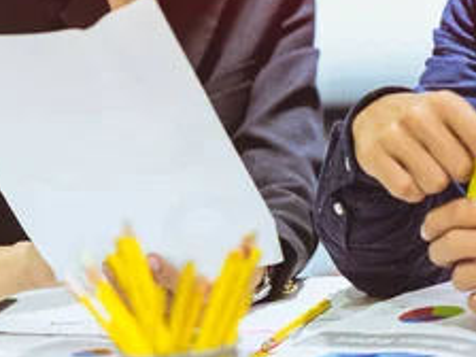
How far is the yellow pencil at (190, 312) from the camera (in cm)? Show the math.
Opposite edges: (195, 274), (177, 353)
Real size across the line of sight: about 5.7 cm
Apparent size = sqrt((195 - 177)^2 + (353 - 274)^2) = 81 px
Focal length: about 3650 px
Depth = focal length * real size / apparent size = 3650 * 5.7 / 81 = 256.9 cm
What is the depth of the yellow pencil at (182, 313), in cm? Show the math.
Opposite edges: (193, 266), (174, 349)
Real size across the line of sight: about 6.0 cm
Apparent size = sqrt((193 - 174)^2 + (349 - 266)^2) = 85 px
Depth = focal length * real size / apparent size = 3650 * 6.0 / 85 = 257.6 cm
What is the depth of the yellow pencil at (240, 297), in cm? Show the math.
Opposite edges: (249, 238), (236, 342)
Real size across the line of sight: about 7.4 cm
Apparent size = sqrt((249 - 236)^2 + (342 - 238)^2) = 105 px
Depth = focal length * real size / apparent size = 3650 * 7.4 / 105 = 257.2 cm
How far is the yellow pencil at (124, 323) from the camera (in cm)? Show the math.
Opposite edges: (98, 281), (151, 356)
Real size across the line of sight: about 6.5 cm
Apparent size = sqrt((151 - 98)^2 + (356 - 281)^2) = 92 px
Depth = focal length * real size / apparent size = 3650 * 6.5 / 92 = 257.9 cm
